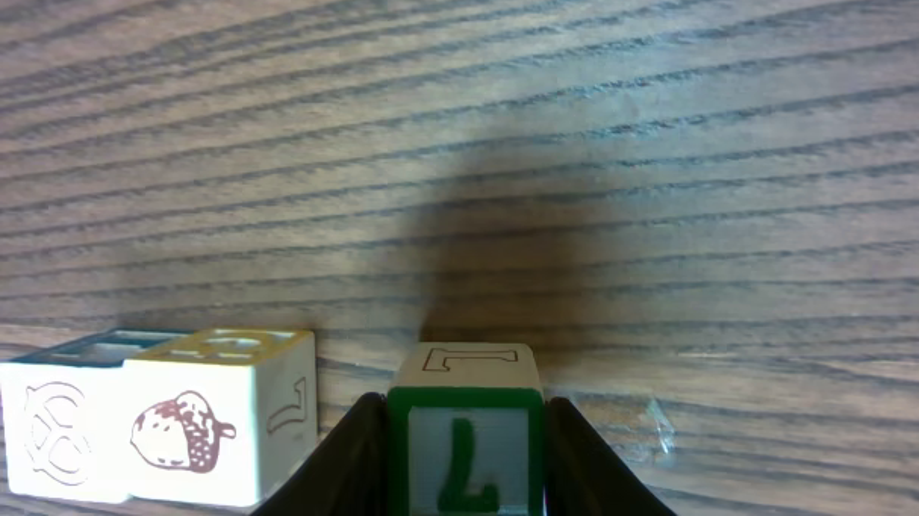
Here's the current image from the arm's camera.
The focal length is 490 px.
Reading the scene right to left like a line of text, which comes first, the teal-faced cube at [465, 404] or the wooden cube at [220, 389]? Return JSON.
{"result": "the teal-faced cube"}
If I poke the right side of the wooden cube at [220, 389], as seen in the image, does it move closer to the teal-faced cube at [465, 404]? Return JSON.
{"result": "no"}
